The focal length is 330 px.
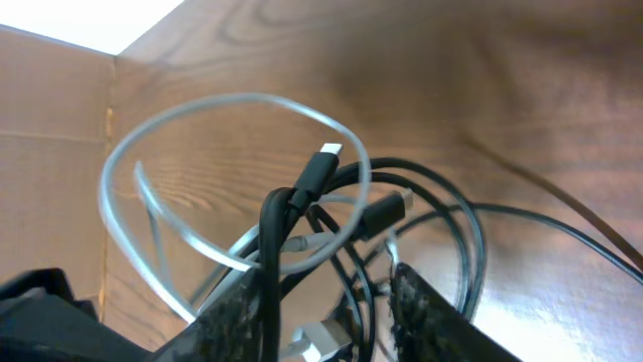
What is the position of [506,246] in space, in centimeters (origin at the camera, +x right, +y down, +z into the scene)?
(12.3, 4.4, 21.1)

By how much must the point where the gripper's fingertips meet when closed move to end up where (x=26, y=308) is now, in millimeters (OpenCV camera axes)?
(-95, 7, 11)

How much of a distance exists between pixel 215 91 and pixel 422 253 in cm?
36.4

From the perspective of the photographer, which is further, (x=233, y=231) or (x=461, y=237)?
(x=233, y=231)

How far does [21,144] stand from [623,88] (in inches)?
37.43

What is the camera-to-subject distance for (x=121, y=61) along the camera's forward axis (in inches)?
30.29

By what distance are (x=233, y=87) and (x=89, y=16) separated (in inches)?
17.70

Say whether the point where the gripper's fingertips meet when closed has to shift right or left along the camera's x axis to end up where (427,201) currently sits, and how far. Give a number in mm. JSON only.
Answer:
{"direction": "right", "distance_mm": 83}

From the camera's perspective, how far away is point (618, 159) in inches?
6.92

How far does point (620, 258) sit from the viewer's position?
174 millimetres

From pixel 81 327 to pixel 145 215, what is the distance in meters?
0.58

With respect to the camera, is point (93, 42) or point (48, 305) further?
point (93, 42)

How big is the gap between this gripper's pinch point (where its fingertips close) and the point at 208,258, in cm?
41.0

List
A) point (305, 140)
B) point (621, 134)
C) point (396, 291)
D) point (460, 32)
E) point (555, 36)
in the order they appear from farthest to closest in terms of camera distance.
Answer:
point (305, 140), point (460, 32), point (555, 36), point (621, 134), point (396, 291)

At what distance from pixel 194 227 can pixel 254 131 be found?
0.647 feet

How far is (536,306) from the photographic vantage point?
0.20 m

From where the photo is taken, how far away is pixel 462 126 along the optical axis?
0.23m

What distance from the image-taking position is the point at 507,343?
209 millimetres

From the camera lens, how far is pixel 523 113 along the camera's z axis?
0.21 m

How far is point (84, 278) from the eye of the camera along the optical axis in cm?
77.9

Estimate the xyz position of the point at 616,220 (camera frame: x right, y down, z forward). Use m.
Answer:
(0.162, 0.022, 0.176)

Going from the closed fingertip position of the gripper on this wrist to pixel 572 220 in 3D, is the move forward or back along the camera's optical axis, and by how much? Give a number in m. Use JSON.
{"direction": "forward", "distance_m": 0.094}

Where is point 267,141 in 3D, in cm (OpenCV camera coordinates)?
(-5.9, -4.5, 38.2)

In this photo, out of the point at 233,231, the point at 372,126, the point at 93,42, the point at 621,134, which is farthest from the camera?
the point at 93,42

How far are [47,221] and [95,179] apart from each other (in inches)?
5.18

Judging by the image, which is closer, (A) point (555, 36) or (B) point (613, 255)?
(B) point (613, 255)

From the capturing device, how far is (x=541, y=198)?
0.653ft
